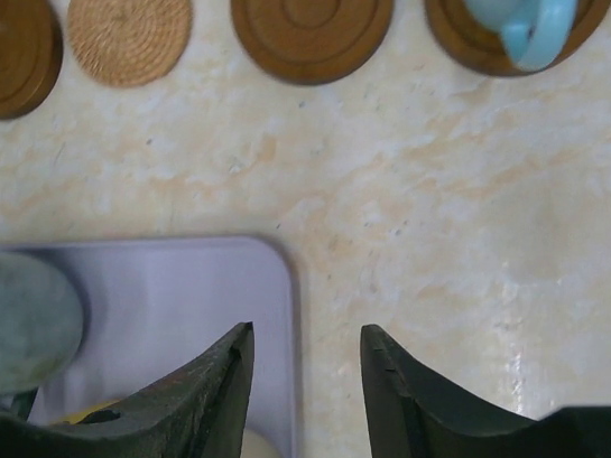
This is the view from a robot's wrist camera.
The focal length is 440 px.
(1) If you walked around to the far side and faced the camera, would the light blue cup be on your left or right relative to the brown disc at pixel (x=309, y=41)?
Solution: Left.
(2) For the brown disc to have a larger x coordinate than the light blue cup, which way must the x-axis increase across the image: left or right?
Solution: Left.
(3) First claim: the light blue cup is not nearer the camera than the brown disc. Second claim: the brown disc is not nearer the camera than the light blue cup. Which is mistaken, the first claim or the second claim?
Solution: The first claim.
